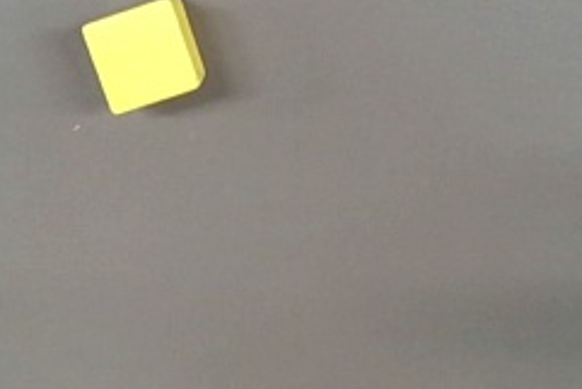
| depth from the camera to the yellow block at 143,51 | 477 millimetres |
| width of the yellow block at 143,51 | 54 millimetres |
